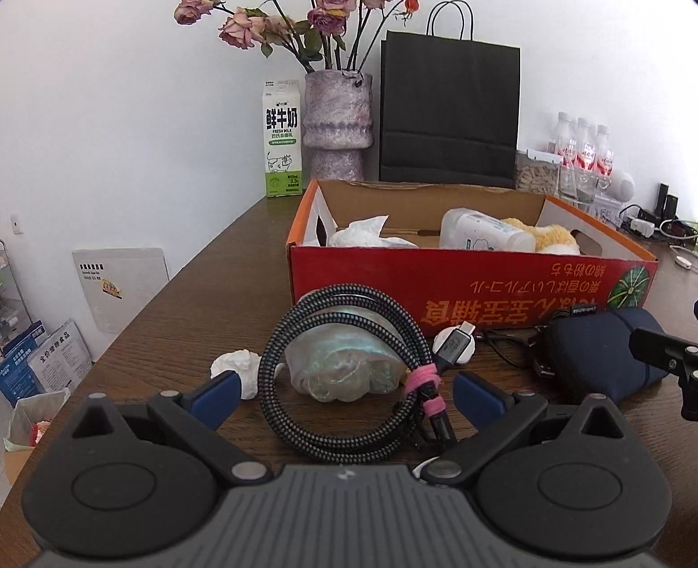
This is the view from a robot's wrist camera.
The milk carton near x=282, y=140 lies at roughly 58.0 cm from the camera.
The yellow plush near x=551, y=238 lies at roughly 28.3 cm from the camera.
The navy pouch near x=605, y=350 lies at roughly 16.3 cm from the camera.
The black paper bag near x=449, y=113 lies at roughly 52.4 cm from the camera.
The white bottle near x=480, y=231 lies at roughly 26.7 cm from the camera.
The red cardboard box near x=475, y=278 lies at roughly 20.7 cm from the camera.
